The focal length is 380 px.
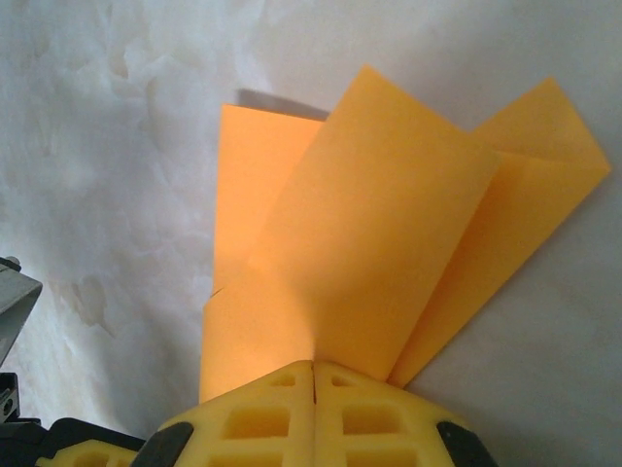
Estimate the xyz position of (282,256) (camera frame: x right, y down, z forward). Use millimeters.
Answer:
(-7, 4, 91)

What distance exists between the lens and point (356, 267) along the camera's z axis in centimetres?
7.8

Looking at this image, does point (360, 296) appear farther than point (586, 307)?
Yes

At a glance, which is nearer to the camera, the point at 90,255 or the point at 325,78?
the point at 325,78

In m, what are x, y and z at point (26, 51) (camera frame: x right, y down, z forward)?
(-0.137, -0.090, 0.182)

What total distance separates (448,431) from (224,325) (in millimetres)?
70

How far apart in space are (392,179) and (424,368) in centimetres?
3.8

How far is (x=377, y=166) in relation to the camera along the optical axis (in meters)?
0.07

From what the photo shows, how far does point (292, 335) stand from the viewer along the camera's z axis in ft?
0.31

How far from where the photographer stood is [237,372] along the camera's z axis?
0.11 metres

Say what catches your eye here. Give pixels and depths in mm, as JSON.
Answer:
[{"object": "orange sheet", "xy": [379, 243], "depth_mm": 74}]

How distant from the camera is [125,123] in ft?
0.44

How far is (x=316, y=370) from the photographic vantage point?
84mm

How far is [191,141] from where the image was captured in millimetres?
112

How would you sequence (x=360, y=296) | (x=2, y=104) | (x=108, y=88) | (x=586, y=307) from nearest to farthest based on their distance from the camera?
(x=586, y=307) → (x=360, y=296) → (x=108, y=88) → (x=2, y=104)

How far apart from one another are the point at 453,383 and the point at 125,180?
0.417 ft

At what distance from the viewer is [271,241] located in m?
0.09
